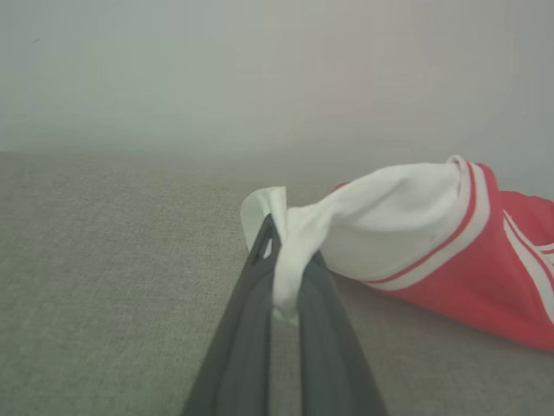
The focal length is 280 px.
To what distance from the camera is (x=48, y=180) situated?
0.827 feet

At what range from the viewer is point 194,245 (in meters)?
0.219

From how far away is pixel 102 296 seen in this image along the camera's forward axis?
0.181 metres

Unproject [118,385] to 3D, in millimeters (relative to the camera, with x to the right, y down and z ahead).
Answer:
(-81, 90, 148)

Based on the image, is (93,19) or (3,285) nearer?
(3,285)

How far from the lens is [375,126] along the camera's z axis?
1.267 ft

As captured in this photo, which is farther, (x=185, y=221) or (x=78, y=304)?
(x=185, y=221)

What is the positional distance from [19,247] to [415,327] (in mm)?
278

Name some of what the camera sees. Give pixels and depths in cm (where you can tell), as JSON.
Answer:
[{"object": "garment", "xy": [508, 277]}, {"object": "pale wall", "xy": [300, 75], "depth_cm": 35.1}]

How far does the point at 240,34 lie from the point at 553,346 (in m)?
0.414

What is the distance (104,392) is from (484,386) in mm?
221

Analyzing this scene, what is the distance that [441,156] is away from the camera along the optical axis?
0.407 meters

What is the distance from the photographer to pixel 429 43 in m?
0.307

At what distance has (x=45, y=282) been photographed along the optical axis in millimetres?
182

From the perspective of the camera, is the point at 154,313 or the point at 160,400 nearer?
the point at 160,400

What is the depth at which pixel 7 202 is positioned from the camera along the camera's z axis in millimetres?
227

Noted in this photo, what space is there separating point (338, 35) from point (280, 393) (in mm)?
348

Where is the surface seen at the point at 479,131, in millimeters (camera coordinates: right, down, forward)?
(288, -109, 372)
